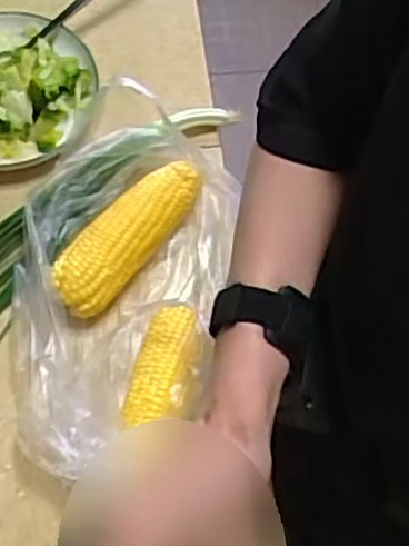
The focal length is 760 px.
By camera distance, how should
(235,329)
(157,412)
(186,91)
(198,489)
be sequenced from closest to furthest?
(198,489) → (235,329) → (157,412) → (186,91)

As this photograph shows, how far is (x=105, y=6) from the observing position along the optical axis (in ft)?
2.653

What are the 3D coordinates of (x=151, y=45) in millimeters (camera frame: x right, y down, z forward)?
(-57, -248, 807)

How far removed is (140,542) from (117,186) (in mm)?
377

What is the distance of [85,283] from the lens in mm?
640

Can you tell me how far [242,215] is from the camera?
18.37 inches

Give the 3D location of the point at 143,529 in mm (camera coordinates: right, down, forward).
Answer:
(-30, 123, 385)

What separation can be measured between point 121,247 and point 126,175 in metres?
0.082

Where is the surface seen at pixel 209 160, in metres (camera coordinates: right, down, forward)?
(0.005, -0.110, 0.738)

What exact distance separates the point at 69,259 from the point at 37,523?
212 mm

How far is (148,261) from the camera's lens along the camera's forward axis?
2.257 ft

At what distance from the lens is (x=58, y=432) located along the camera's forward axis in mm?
578

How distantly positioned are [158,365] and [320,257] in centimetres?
22.1

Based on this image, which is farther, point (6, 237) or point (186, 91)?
point (186, 91)

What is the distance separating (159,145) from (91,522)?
0.408 metres

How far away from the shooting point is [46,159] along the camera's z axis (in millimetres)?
711

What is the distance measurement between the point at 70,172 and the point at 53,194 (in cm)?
2.4

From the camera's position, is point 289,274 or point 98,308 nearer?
point 289,274

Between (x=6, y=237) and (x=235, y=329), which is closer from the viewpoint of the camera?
(x=235, y=329)

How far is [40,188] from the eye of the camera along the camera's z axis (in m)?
0.673

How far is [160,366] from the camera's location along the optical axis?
62.6 centimetres

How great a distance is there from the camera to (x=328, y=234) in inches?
17.84

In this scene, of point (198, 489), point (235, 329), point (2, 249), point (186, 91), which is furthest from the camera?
point (186, 91)
